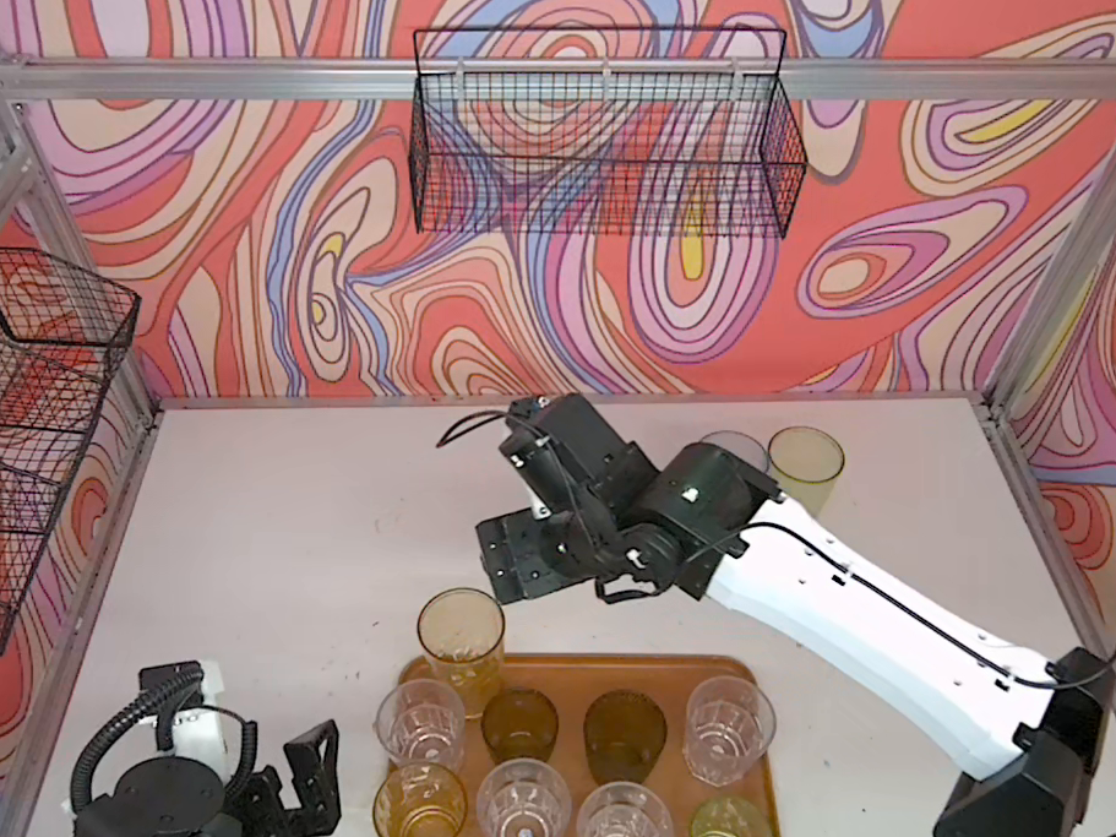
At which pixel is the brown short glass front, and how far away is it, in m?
(516, 722), 0.858 m
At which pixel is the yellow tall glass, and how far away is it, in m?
(458, 628), 0.841 m
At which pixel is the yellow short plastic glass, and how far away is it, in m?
(419, 809), 0.870 m
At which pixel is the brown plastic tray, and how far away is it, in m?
(616, 815), 0.823 m
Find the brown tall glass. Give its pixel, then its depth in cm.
(624, 730), 85.6 cm
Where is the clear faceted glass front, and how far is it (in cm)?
(523, 805), 87.0 cm
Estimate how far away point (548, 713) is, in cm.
86.0
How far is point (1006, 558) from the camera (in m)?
1.072
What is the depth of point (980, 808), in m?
0.477
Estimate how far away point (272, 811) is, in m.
0.589
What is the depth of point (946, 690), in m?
0.470
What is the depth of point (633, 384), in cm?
126.1
